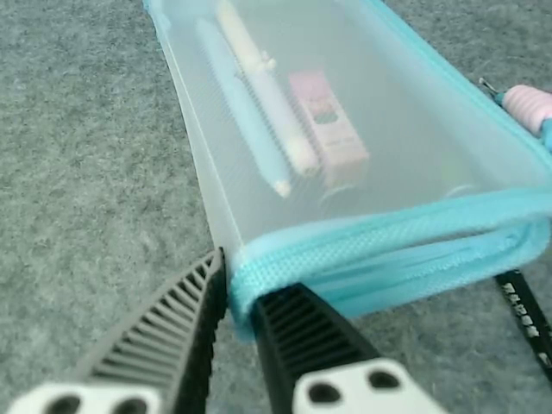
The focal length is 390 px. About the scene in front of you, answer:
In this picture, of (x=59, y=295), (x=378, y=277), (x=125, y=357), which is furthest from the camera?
(x=59, y=295)

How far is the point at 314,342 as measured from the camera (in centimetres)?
8.7

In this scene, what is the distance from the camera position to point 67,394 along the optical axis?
72 millimetres

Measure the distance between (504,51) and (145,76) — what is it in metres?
0.230

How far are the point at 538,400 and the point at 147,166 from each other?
0.697ft

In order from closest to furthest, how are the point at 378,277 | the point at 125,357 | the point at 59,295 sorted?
the point at 125,357
the point at 378,277
the point at 59,295

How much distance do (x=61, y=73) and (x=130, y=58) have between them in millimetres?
44

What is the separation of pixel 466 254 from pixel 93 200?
0.180 meters

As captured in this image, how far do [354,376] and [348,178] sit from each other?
0.115 m

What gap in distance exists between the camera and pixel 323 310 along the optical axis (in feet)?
0.316

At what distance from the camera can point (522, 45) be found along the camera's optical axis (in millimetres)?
248

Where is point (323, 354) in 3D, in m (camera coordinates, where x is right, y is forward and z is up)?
(0.011, 0.085, -0.031)

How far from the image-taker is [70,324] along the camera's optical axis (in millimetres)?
181

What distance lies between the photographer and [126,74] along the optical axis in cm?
25.2

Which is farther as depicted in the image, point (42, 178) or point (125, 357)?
point (42, 178)

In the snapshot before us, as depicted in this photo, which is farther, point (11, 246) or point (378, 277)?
point (11, 246)

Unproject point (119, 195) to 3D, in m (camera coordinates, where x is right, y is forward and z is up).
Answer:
(-0.083, 0.208, 0.009)

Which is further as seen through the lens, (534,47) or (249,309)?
(534,47)

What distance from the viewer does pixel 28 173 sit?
21.7 cm

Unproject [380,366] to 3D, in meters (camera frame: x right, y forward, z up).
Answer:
(0.020, 0.076, -0.030)

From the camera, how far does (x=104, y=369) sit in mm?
79

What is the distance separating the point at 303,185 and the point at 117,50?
6.94 inches

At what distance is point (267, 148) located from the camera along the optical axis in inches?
7.33
